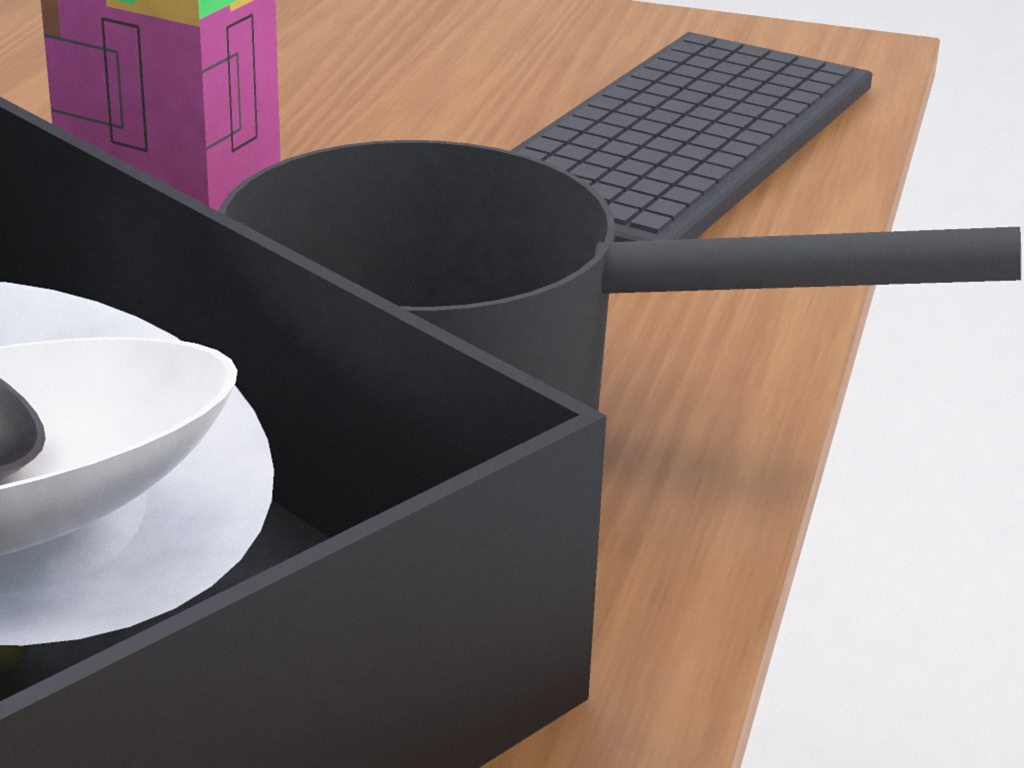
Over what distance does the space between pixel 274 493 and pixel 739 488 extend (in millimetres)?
197

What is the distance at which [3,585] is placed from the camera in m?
0.654

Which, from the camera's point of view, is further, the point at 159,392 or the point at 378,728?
the point at 159,392

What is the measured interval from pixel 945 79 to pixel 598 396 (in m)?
2.991

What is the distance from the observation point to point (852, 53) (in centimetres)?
130.0

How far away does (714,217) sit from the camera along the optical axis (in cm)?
105.6

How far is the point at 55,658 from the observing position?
715mm

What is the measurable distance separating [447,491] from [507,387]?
0.247ft

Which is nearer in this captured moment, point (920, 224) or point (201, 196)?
point (201, 196)

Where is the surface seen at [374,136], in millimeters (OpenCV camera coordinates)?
(-81, -146, 1153)

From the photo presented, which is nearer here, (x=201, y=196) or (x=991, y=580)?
(x=201, y=196)

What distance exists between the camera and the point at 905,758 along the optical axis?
2005 millimetres

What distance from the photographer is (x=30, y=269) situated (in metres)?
0.895

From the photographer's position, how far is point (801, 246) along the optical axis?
792 mm

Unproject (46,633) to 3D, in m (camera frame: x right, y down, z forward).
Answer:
(-0.147, 0.079, 0.617)

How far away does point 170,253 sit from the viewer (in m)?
0.802

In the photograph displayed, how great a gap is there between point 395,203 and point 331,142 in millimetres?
236
